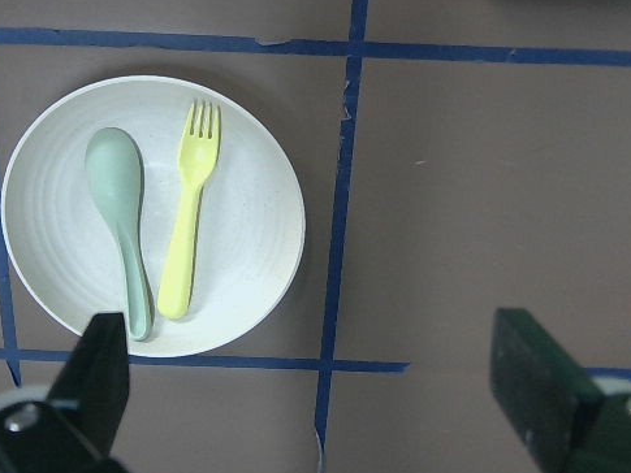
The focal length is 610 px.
[INFO] the grey-green spoon depth along approach from fingertips: 0.24m
[INFO] the fork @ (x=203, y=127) distance along gripper axis: 0.24m
[INFO] the grey-green spoon lateral side vs the fingertips: left
